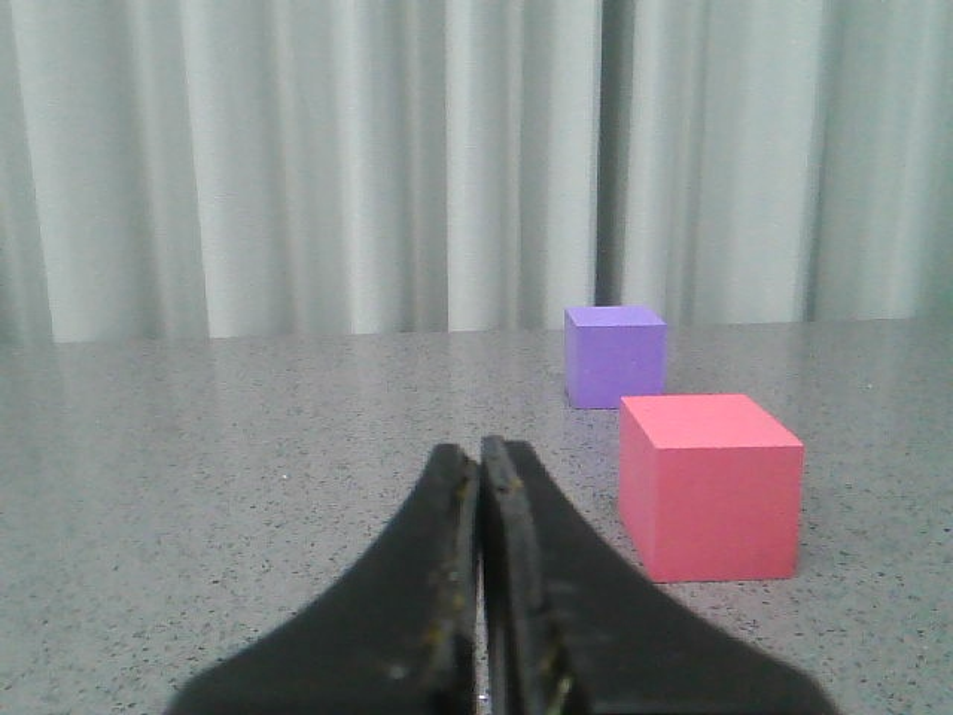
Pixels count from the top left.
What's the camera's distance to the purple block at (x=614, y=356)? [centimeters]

49.5 cm from the camera.

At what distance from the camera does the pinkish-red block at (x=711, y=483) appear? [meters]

Around 0.295 m.

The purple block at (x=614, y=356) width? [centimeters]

Maybe 6.9 cm.

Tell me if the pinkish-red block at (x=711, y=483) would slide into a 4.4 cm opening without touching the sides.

no

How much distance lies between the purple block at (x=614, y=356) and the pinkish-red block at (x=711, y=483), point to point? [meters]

It comes to 0.204 m.

